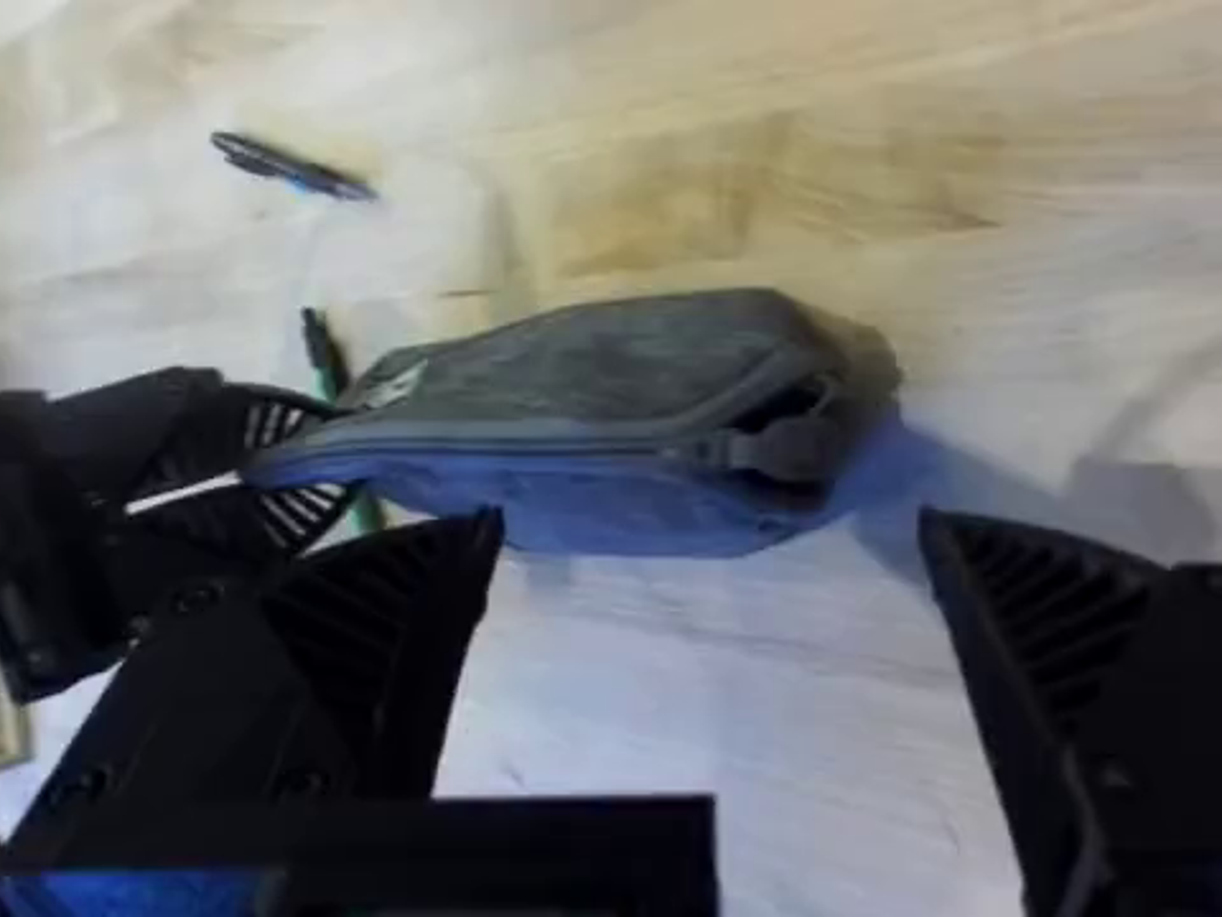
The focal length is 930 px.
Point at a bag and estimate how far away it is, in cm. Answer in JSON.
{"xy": [591, 419], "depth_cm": 25.6}
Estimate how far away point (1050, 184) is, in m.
0.254
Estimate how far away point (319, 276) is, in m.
0.474
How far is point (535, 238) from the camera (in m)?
0.376
